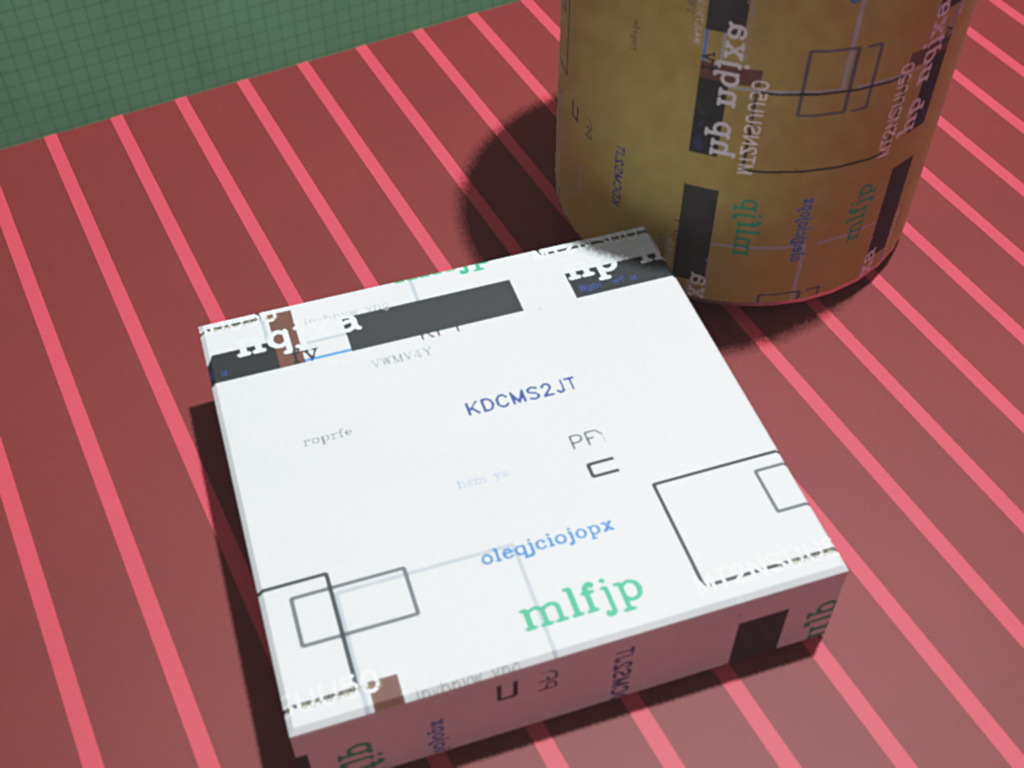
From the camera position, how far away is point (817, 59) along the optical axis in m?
0.20

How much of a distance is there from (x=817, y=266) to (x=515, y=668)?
104 mm

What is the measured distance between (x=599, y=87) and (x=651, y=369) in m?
0.05

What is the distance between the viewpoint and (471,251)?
253mm

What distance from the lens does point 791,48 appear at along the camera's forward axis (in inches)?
7.61

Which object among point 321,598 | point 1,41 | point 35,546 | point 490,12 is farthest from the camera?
point 1,41

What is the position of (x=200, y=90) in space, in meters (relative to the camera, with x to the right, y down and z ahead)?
(-0.178, -0.167, 0.701)

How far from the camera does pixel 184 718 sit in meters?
0.19

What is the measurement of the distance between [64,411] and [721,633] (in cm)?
12.5

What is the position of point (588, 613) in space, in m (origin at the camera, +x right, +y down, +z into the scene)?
(0.011, 0.033, 0.175)

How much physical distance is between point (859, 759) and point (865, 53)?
10.9 cm

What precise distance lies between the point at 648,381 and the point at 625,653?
0.05 m

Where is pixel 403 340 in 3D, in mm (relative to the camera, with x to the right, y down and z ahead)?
(-18, -7, 209)

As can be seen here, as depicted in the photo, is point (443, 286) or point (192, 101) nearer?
point (443, 286)

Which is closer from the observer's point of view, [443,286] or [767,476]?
[767,476]

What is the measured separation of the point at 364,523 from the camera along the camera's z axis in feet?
0.61

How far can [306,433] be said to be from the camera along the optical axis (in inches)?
7.73

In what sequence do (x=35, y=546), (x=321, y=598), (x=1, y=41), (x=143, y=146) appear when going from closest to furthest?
1. (x=321, y=598)
2. (x=35, y=546)
3. (x=143, y=146)
4. (x=1, y=41)

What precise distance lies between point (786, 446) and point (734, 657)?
4.5cm

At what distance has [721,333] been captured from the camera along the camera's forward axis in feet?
0.78

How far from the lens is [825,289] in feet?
0.78

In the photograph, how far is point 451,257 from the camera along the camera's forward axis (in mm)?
252
